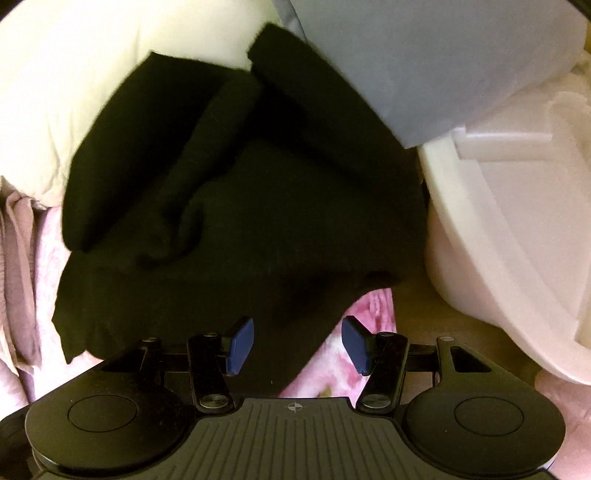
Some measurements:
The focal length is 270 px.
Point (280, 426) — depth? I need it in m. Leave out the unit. 0.049
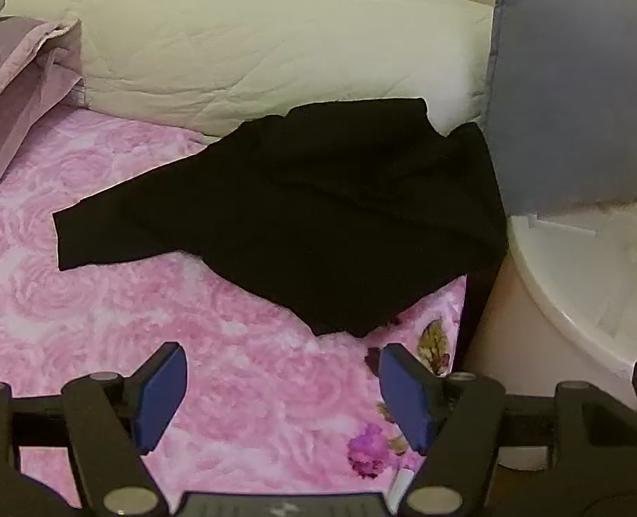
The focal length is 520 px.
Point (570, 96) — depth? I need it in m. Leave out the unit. 0.679
